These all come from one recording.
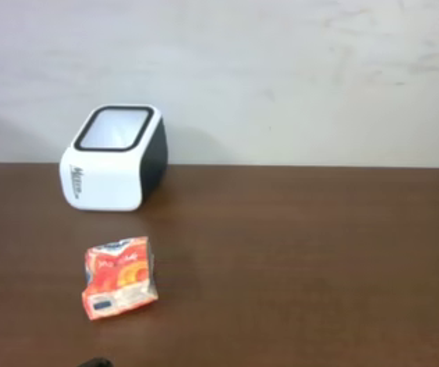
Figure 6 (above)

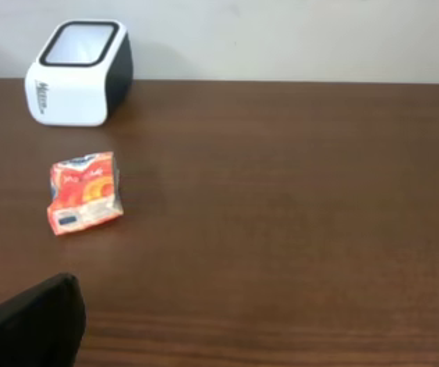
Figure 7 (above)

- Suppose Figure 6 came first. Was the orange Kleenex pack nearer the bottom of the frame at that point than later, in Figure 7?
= yes
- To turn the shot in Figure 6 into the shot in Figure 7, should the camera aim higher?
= no
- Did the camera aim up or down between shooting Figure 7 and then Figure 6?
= up
